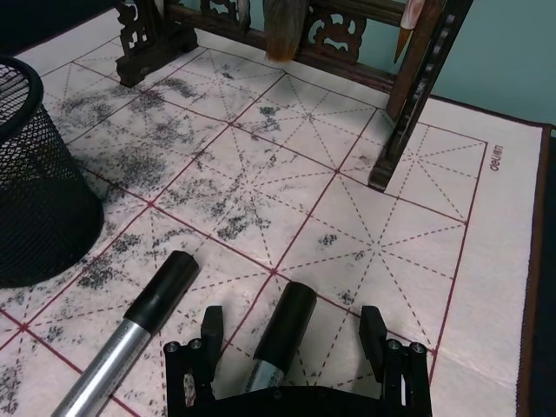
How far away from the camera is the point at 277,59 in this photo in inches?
10.06

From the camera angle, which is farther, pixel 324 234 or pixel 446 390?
pixel 324 234

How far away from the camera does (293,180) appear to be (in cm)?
25.9

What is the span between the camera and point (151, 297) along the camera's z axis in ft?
0.597

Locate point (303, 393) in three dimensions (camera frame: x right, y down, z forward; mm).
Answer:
(8, 56, 103)

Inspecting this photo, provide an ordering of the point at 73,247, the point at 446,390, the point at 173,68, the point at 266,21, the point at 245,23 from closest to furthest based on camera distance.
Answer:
the point at 446,390 < the point at 73,247 < the point at 266,21 < the point at 245,23 < the point at 173,68

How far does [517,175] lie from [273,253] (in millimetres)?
207

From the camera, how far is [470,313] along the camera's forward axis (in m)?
0.197

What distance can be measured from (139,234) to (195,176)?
0.197ft

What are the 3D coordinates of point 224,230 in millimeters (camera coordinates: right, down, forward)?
(-37, 14, 231)

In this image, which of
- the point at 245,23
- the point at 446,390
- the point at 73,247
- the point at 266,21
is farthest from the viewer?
the point at 245,23

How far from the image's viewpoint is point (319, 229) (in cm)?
23.3

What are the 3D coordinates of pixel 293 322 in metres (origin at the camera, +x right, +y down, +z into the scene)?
(0.008, 0.059, 0.177)

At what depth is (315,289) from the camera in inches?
8.13

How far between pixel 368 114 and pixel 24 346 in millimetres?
303

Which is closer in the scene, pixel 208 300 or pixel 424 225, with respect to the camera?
pixel 208 300

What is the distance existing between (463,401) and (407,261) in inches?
3.18

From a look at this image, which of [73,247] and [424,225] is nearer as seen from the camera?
[73,247]

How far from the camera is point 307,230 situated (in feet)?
0.764

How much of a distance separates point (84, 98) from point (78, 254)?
175 millimetres

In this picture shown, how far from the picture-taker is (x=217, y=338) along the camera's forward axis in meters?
0.144

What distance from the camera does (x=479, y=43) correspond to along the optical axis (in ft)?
0.985
